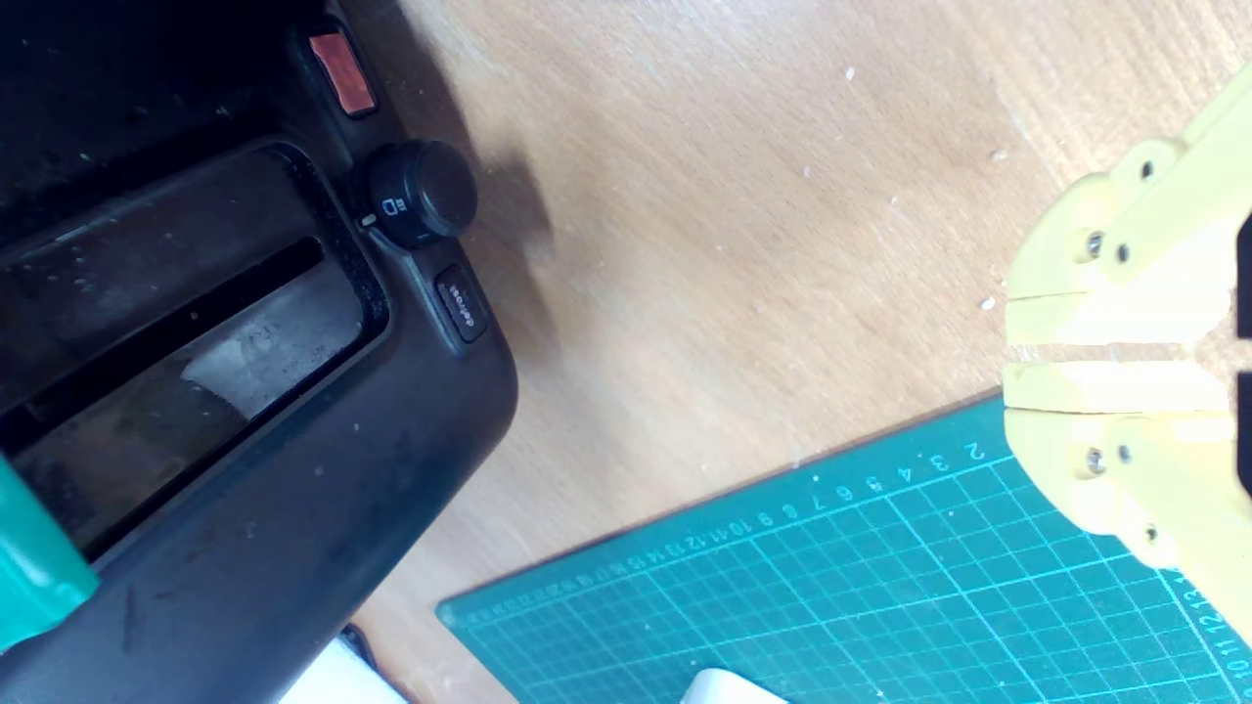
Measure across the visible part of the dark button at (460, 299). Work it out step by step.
True size ≈ 2.9 cm
Endpoints: (446, 270), (478, 336)
Size in pixels = √((478 − 446)² + (336 − 270)²) = 73 px
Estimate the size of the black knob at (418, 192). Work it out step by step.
True size ≈ 3.8 cm
Endpoints: (373, 203), (474, 180)
Size in pixels = √((474 − 373)² + (203 − 180)²) = 104 px
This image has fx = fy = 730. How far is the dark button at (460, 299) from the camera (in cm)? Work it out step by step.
Distance from the camera = focal length × true size / size in pixels = 730 × 2.9 / 73 = 29.0 cm
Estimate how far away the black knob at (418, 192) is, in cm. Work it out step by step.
Distance from the camera = focal length × true size / size in pixels = 730 × 3.8 / 104 = 26.7 cm
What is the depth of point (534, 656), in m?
0.508
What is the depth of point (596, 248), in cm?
31.3
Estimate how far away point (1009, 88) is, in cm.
22.0
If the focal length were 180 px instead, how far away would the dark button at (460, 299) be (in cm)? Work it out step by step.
Distance from the camera = focal length × true size / size in pixels = 180 × 2.9 / 73 = 7.2 cm
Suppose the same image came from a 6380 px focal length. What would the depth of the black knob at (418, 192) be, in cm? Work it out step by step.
Distance from the camera = focal length × true size / size in pixels = 6380 × 3.8 / 104 = 233.1 cm
